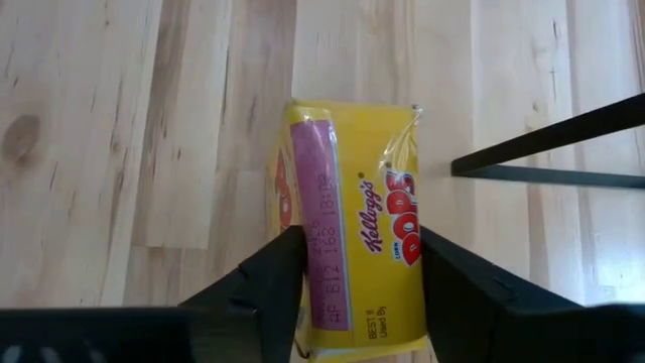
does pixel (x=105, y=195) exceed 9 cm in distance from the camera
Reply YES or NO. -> YES
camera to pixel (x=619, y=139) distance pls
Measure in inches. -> Approx. 10.4 in
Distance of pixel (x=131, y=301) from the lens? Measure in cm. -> Approx. 18.8 cm
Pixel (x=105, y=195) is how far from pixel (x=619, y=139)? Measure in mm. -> Approx. 379 mm
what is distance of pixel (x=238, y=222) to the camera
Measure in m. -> Approx. 0.205 m
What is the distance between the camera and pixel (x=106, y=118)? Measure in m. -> Approx. 0.199 m
